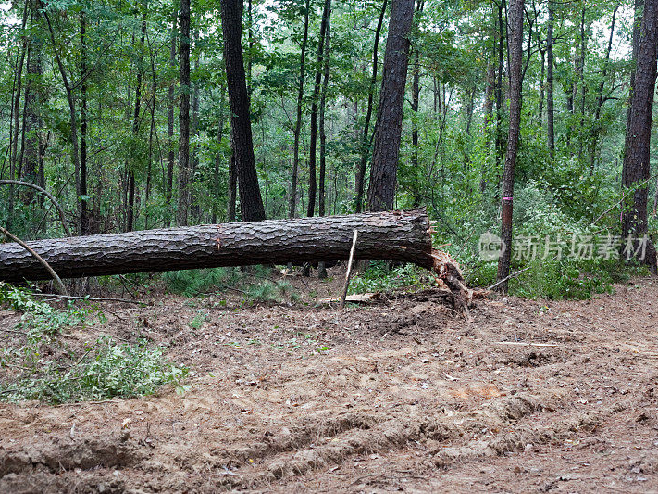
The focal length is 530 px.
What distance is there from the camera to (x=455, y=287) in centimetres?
795

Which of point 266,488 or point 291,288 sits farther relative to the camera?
point 291,288

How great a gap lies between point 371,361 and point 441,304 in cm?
253

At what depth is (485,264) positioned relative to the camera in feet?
33.7

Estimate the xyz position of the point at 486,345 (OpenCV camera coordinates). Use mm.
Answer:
(1834, 1146, 6201)

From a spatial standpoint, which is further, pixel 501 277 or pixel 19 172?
pixel 19 172

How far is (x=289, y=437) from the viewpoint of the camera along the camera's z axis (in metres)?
3.64

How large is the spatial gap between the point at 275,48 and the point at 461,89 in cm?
810

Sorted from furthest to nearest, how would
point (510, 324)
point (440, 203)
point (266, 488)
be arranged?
point (440, 203), point (510, 324), point (266, 488)

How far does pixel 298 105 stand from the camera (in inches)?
542

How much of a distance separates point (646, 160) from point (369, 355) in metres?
10.5

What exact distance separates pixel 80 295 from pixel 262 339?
3.63m

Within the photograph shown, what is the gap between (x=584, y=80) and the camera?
23.4 m

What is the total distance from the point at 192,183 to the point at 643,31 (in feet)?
37.8

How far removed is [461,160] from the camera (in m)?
17.5

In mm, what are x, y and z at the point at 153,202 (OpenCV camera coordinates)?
(-4939, -1246, 14635)

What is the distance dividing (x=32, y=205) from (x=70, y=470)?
27.9 ft

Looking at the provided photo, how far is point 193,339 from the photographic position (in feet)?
20.5

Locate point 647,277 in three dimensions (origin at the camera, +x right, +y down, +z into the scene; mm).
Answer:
(7380, 710, 12433)

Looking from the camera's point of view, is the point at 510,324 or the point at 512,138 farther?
the point at 512,138

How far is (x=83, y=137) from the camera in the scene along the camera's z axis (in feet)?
35.2

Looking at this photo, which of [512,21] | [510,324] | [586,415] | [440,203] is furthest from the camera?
[440,203]

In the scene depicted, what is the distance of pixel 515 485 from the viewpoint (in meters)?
3.06
